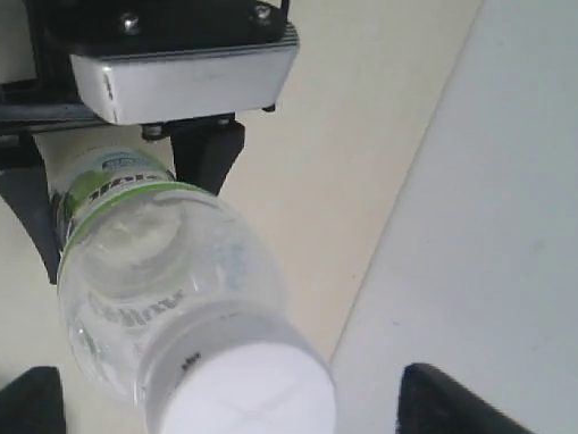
- left or right from the gripper to the bottle located at x=169, y=286: left
- the bottle located at x=169, y=286 ahead of fingertips along the gripper's pointing direction: 1.1 in
- the bottle located at x=169, y=286 up/down offset (gripper frame): up 0.6 in
